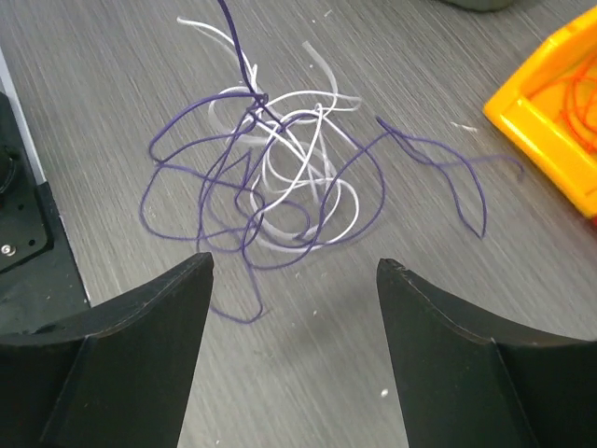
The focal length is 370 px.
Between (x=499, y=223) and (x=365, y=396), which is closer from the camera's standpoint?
(x=365, y=396)

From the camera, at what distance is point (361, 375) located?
285 mm

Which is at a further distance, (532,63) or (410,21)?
(410,21)

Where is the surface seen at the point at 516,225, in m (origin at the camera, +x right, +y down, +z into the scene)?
(0.181, 0.002, 0.303)

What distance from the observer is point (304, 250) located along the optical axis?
31.6 centimetres

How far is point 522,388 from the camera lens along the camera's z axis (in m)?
0.06

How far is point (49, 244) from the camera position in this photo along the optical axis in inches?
13.22

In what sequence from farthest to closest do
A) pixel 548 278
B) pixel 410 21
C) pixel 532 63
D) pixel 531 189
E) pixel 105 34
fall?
pixel 105 34, pixel 410 21, pixel 531 189, pixel 548 278, pixel 532 63

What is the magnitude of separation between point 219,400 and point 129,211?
189 millimetres

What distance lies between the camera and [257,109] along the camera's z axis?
35.7cm

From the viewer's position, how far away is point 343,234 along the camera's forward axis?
0.32 meters

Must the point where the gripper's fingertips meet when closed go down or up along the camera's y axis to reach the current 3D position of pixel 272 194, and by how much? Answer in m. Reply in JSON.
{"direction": "up", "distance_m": 0.044}

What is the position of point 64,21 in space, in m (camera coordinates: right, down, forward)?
(-0.271, -0.233, 0.416)

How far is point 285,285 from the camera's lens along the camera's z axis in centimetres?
30.9

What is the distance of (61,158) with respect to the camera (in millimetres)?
367

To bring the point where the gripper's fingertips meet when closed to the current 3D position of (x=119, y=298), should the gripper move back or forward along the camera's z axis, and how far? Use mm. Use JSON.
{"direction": "back", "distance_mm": 52}

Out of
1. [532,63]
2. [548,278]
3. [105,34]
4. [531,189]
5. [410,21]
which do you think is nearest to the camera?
[532,63]

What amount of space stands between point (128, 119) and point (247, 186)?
0.491 ft

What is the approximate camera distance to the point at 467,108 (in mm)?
336

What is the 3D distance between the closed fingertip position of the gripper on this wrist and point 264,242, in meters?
0.17

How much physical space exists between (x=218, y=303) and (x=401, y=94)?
256mm

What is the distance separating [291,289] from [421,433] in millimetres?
215

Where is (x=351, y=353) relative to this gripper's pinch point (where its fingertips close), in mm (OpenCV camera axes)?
(44, 85, 140)

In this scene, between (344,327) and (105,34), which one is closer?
(344,327)

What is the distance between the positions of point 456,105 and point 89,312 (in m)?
0.34

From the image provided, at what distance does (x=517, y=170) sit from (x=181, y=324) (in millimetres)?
314

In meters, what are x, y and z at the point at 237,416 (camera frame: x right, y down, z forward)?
(-0.049, 0.152, 0.286)
